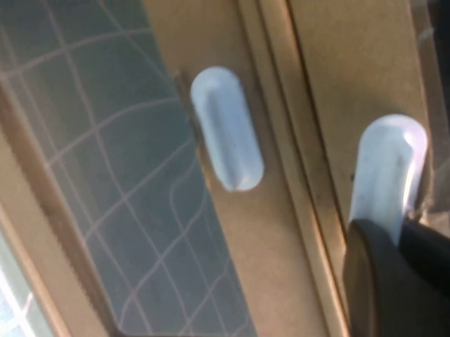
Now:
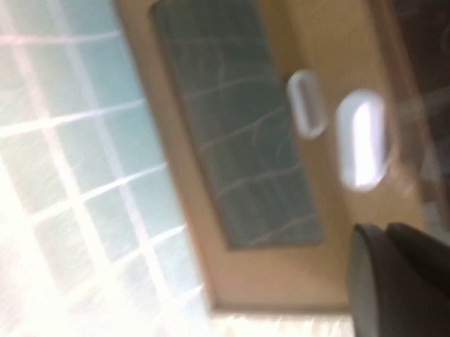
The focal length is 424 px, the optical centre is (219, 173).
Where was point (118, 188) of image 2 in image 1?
out of view
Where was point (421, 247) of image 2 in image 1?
on the gripper
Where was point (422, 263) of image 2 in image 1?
on the gripper
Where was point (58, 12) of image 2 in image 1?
out of view
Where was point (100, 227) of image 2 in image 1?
out of view
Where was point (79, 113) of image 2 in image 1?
out of view
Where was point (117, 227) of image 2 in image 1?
out of view
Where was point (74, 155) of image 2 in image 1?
out of view
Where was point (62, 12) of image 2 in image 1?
out of view
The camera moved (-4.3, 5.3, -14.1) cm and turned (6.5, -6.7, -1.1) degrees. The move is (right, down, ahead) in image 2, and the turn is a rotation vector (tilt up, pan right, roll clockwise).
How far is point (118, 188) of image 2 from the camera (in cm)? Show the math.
Match in image 1: out of view, so can't triangulate
Depth by eye ≈ 26.1 cm
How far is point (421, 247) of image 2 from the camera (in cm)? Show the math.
Match in image 1: it moves with the camera, so can't triangulate
Depth by eye ≈ 9.6 cm
